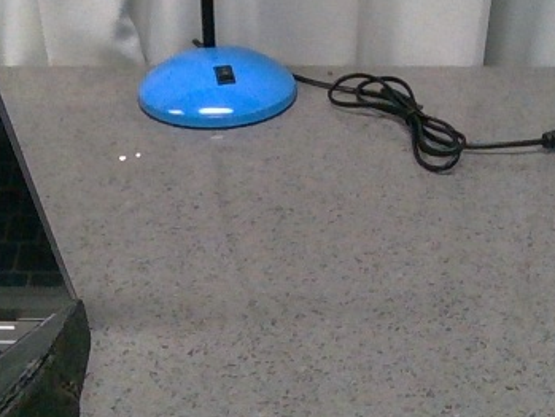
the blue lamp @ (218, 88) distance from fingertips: 17.7 in
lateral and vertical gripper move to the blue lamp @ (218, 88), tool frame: 2.6 in to the left, 5.4 in down
